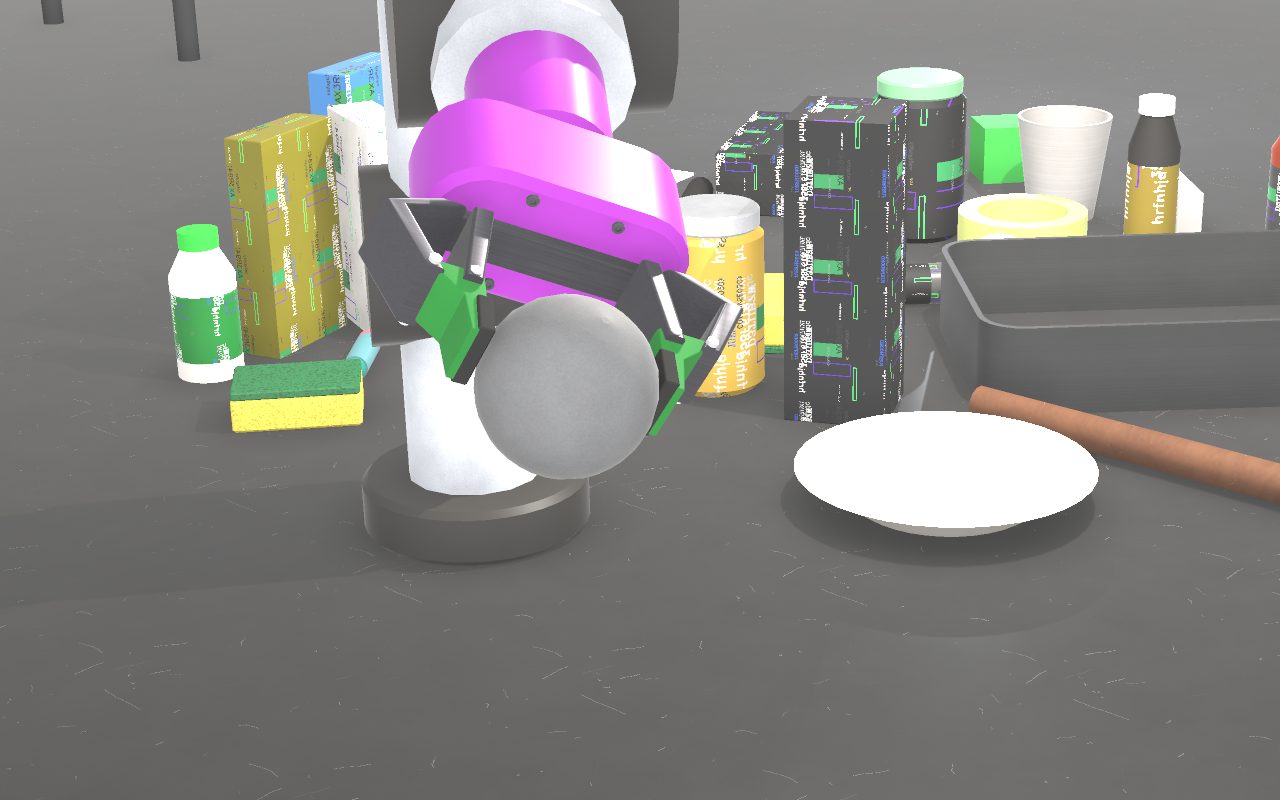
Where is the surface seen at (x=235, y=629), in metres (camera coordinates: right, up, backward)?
(-0.229, -0.130, -1.191)

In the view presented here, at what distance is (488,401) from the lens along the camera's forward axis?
27.68 inches

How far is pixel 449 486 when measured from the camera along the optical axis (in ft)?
4.18

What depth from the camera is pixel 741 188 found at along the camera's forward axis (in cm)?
195.6

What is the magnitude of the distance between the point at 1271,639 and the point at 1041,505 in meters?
0.19

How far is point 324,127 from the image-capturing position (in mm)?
1626

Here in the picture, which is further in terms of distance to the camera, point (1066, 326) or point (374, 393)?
point (374, 393)

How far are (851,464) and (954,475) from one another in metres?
0.07

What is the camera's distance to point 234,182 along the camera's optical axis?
1581 mm

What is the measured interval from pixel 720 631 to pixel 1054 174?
854mm

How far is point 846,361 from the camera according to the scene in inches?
56.82

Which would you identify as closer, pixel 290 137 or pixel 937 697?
pixel 937 697

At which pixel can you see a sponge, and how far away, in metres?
(296, 395), 1.469 metres

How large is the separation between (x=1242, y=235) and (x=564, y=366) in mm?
1088

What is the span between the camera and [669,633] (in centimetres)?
117.3

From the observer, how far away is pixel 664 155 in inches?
86.00

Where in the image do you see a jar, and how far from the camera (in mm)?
(931, 148), 1828 mm

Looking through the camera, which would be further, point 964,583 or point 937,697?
point 964,583

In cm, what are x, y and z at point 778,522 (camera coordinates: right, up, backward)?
(8.6, -7.6, -131.0)
